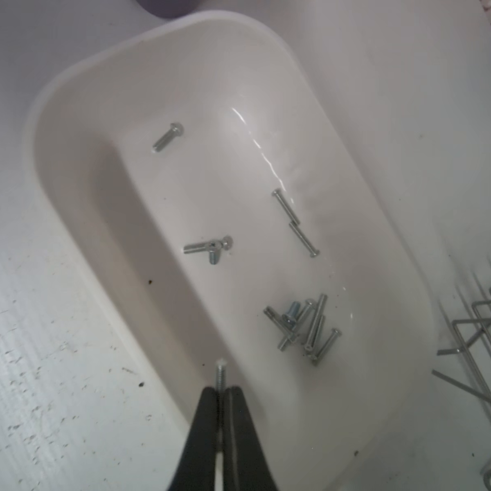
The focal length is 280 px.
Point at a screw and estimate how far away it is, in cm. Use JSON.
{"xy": [175, 130], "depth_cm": 20.9}
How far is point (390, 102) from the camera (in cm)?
27.1
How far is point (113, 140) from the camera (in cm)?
20.1
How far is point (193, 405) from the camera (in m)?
0.19
